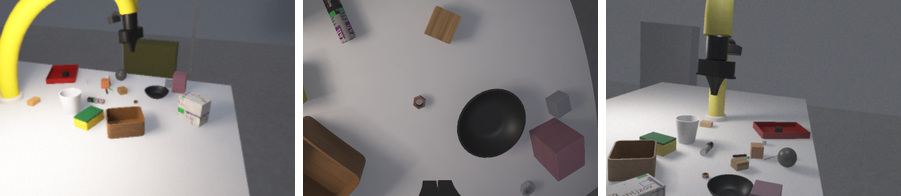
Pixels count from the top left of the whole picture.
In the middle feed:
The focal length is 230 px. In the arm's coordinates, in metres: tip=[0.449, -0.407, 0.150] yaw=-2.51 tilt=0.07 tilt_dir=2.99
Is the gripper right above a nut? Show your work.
Nut: pixel (421, 105)
Spot straight below the gripper: (418, 91)
Error right in the picture: about 0.004 m
Error up in the picture: about -0.018 m
Picture right, in the arm's axes = (cos(yaw), sin(yaw)) = (cos(-2.51), sin(-2.51)) = (-0.807, -0.590)
Picture up, in the arm's axes = (-sin(yaw), cos(yaw)) = (0.590, -0.807)
Move = error right * picture right + error up * picture up = 0.004 * (-0.807, -0.590) + (-0.018) * (0.590, -0.807) = (-0.014, 0.012) m
Target = tip + move = (0.449, -0.407) + (-0.014, 0.012) = (0.435, -0.395) m
Distance to move = sqrt((-0.014)^2 + 0.012^2) = 0.018 m
Lined up (within 0.02 m)? 0.018 < 0.02, so yes
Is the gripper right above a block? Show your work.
Block: pixel (442, 25)
Spot straight below the gripper: (418, 91)
Error right in the picture: about 0.029 m
Error up in the picture: about 0.090 m
Picture right, in the arm's axes = (cos(yaw), sin(yaw)) = (cos(-2.51), sin(-2.51)) = (-0.807, -0.590)
Picture up, in the arm's axes = (-sin(yaw), cos(yaw)) = (0.590, -0.807)
Move = error right * picture right + error up * picture up = 0.029 * (-0.807, -0.590) + 0.090 * (0.590, -0.807) = (0.030, -0.090) m
Target = tip + move = (0.449, -0.407) + (0.030, -0.090) = (0.479, -0.497) m
Distance to move = sqrt(0.030^2 + (-0.090)^2) = 0.095 m
Lined up (within 0.02 m)? 0.095 >= 0.02, so no
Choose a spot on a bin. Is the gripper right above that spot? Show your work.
Bin: pixel (315, 167)
Spot straight below the gripper: (418, 91)
Error right in the picture: about -0.169 m
Error up in the picture: about -0.128 m
Picture right, in the arm's axes = (cos(yaw), sin(yaw)) = (cos(-2.51), sin(-2.51)) = (-0.807, -0.590)
Picture up, in the arm's axes = (-sin(yaw), cos(yaw)) = (0.590, -0.807)
Move = error right * picture right + error up * picture up = -0.169 * (-0.807, -0.590) + (-0.128) * (0.590, -0.807) = (0.061, 0.203) m
Target = tip + move = (0.449, -0.407) + (0.061, 0.203) = (0.510, -0.204) m
Distance to move = sqrt(0.061^2 + 0.203^2) = 0.212 m
Lined up (within 0.02 m)? 0.212 >= 0.02, so no
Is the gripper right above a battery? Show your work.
Battery: pixel (338, 16)
Spot straight below the gripper: (418, 91)
Error right in the picture: about -0.104 m
Error up in the picture: about 0.103 m
Picture right, in the arm's axes = (cos(yaw), sin(yaw)) = (cos(-2.51), sin(-2.51)) = (-0.807, -0.590)
Picture up, in the arm's axes = (-sin(yaw), cos(yaw)) = (0.590, -0.807)
Move = error right * picture right + error up * picture up = -0.104 * (-0.807, -0.590) + 0.103 * (0.590, -0.807) = (0.145, -0.022) m
Target = tip + move = (0.449, -0.407) + (0.145, -0.022) = (0.594, -0.429) m
Distance to move = sqrt(0.145^2 + (-0.022)^2) = 0.147 m
Lined up (within 0.02 m)? 0.147 >= 0.02, so no
